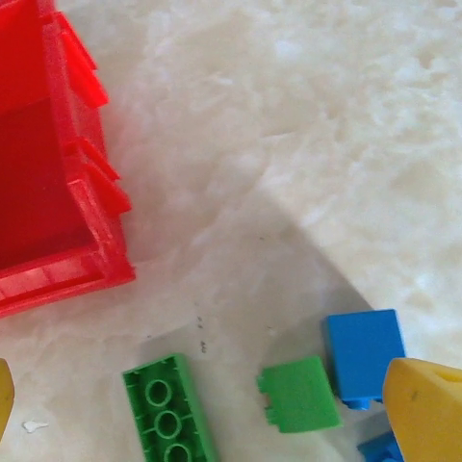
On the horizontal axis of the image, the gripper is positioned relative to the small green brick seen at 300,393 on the left.
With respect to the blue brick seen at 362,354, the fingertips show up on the left side of the frame.
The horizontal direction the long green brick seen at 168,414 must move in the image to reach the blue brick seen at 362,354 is right.
